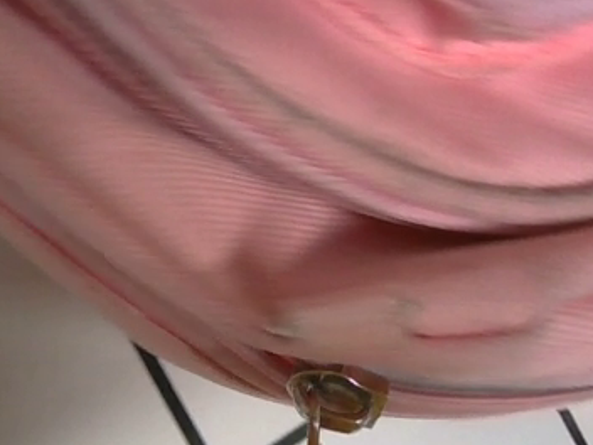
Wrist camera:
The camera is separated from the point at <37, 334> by 6.1 inches.
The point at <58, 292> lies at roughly 6.2 inches from the camera.
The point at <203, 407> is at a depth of 6.5 inches.
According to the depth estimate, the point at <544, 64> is 3.8 inches from the camera.
